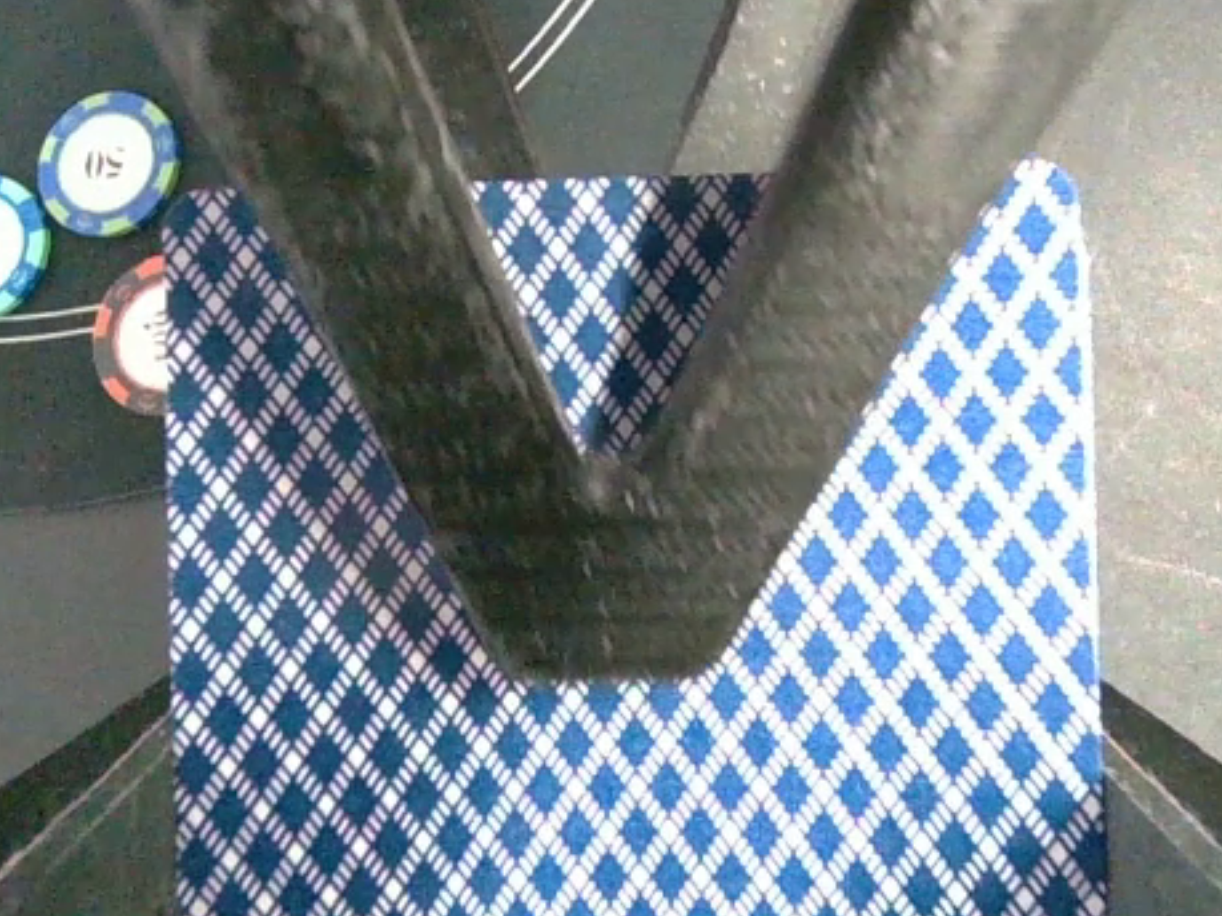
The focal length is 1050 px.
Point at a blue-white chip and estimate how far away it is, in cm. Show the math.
Pixel: (115, 150)
Opposite edges: (109, 91), (109, 235)
Size in pixels = 235 − 91 = 144 px
Actual size ≈ 4.0 cm
Depth = focal length × actual size / size in pixels = 1050 × 4.0 / 144 = 29.2 cm
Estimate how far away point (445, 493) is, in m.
0.06
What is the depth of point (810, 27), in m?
0.12
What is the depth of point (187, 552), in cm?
6.9
